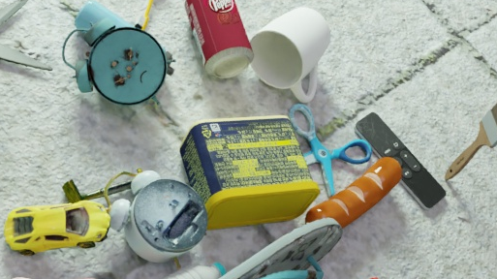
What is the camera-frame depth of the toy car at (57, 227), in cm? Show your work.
Edges: (3, 233), (110, 222)
True span across the line of sight ~ 10.9 cm
Span in the image = sqrt((110 - 3)**2 + (233 - 222)**2) = 108 px
Focal length ~ 890 px
Depth = focal length * true span / span in the image = 890 * 10.9 / 108 = 89.8 cm
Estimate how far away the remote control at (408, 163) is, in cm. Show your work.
Edges: (361, 118), (437, 202)
True span across the line of sight ~ 14.7 cm
Span in the image = sqrt((437 - 361)**2 + (202 - 118)**2) = 113 px
Depth = focal length * true span / span in the image = 890 * 14.7 / 113 = 115.8 cm
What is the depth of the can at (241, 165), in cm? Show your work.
Edges: (187, 182), (317, 183)
True span across the line of sight ~ 14.8 cm
Span in the image = sqrt((317 - 187)**2 + (183 - 182)**2) = 130 px
Depth = focal length * true span / span in the image = 890 * 14.8 / 130 = 101.3 cm
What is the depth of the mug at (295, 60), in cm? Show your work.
Edges: (301, 6), (301, 102)
True span across the line of sight ~ 12.3 cm
Span in the image = 102 - 6 = 96 px
Depth = focal length * true span / span in the image = 890 * 12.3 / 96 = 114.0 cm
